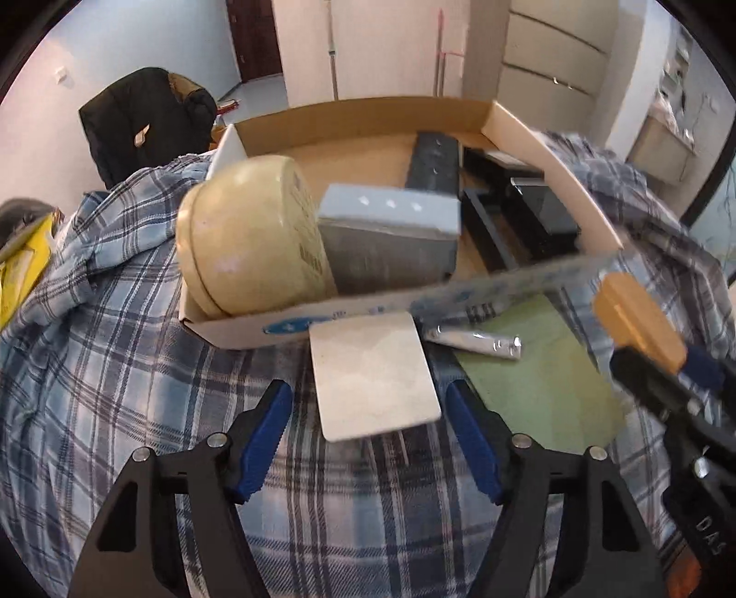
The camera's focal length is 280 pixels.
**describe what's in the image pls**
A black and blue gripper is held over a checked blue cloth, with a white square item between its jaws, a green flat item and a small metal tool nearby, and an open box holding a yellowish rounded container, a grey block and some black items behind.

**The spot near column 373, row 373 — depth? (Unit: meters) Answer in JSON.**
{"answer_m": 0.107}

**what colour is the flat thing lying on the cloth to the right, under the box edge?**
It's a pale green.

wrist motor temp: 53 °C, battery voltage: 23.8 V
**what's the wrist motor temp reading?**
The wrist motor is at 53 °C.

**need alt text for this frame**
Gripper jaws in front of an open cardboard box of small items on a plaid cloth.

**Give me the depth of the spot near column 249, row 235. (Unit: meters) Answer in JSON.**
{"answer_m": 0.086}

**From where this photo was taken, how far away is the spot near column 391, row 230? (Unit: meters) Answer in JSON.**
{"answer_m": 0.087}

